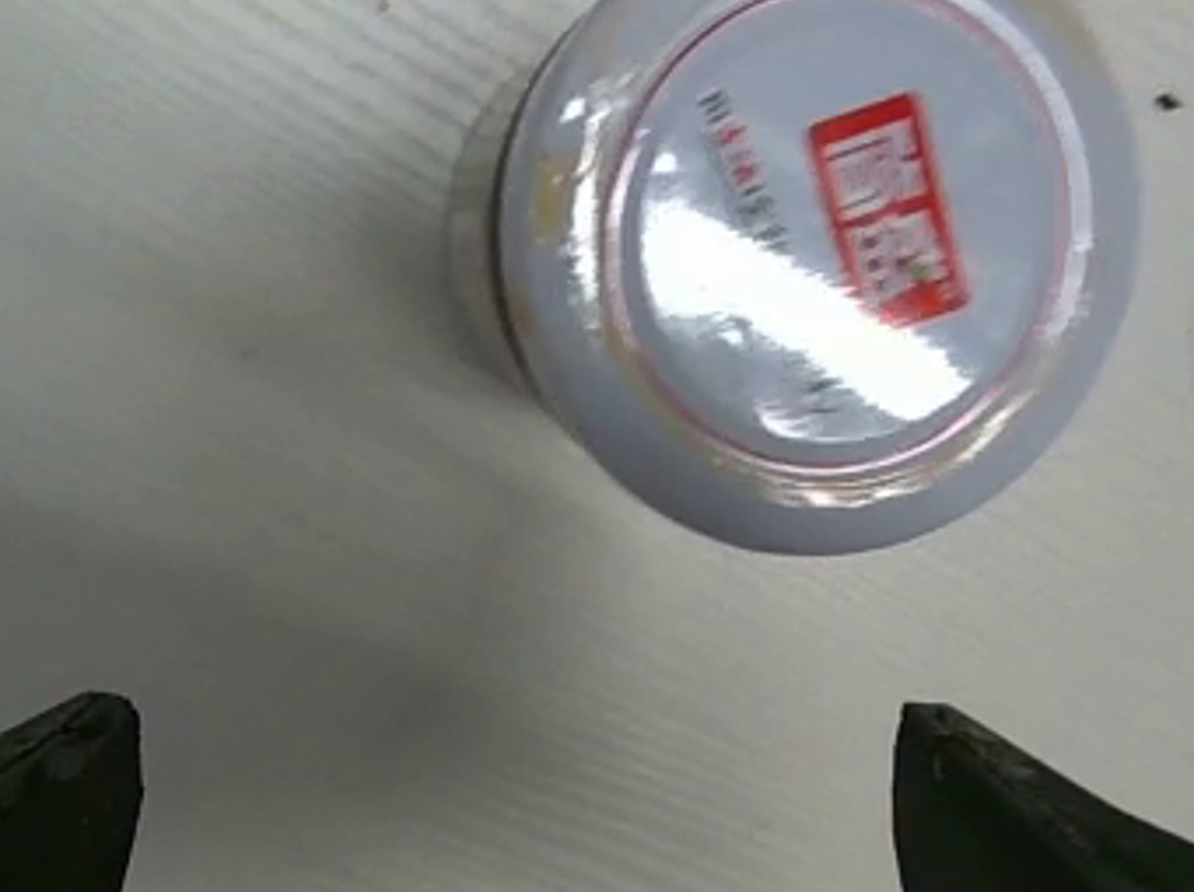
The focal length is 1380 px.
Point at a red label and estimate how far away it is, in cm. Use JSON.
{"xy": [877, 180], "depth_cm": 12.4}
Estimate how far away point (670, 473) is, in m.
0.13
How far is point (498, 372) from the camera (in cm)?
22.1
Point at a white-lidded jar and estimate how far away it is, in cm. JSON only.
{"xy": [800, 215], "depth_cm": 12.4}
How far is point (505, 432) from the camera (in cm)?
22.3
